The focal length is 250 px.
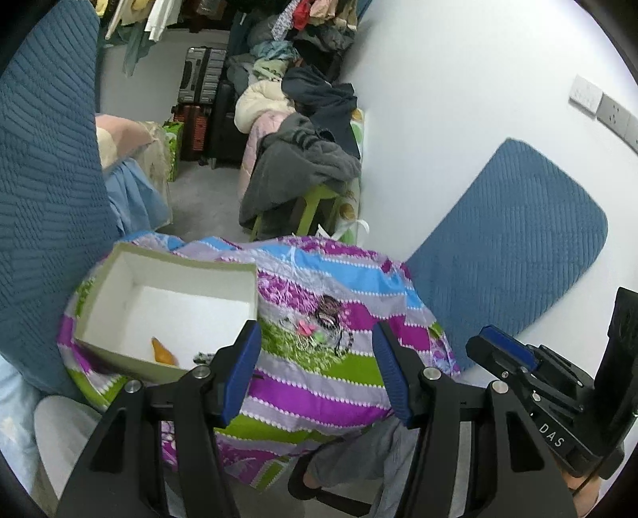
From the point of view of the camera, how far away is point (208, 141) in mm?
1373

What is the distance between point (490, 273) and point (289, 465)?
723 millimetres

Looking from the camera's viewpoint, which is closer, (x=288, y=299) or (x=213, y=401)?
(x=213, y=401)

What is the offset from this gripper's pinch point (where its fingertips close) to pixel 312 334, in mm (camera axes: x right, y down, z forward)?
(-6, 92, 288)

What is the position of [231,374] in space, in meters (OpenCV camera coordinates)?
(-0.030, 0.040, 0.078)

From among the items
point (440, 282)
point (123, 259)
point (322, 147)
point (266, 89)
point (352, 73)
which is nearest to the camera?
point (123, 259)

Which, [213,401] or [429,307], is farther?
[429,307]

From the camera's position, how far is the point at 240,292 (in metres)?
0.396

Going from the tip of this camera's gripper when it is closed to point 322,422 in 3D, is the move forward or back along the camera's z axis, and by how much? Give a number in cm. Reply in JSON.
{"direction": "forward", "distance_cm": 18.6}

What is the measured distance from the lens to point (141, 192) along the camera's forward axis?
48.3 cm

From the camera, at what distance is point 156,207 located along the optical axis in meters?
0.560

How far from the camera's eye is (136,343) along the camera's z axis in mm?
293

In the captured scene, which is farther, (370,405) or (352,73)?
(352,73)

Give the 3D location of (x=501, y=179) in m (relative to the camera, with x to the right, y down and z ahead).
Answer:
(0.416, -0.186, 0.411)

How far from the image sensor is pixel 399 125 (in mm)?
773

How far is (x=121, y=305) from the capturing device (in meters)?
0.311

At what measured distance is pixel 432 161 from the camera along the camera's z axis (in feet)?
2.077

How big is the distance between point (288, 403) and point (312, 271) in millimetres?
282

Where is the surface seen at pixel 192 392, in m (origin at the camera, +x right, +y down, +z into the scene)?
(-0.040, 0.042, 0.064)

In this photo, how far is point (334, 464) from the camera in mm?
423

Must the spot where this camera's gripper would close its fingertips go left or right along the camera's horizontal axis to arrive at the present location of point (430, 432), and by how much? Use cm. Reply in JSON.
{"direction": "right", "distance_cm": 3.2}

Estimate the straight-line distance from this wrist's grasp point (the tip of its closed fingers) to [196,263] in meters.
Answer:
0.267

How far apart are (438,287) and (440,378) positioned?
21.25 inches

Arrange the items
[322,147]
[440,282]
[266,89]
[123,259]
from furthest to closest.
[266,89] → [322,147] → [440,282] → [123,259]

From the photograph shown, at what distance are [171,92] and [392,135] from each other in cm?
185.0

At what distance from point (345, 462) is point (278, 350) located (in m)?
0.329

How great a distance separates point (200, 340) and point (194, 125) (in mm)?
1489
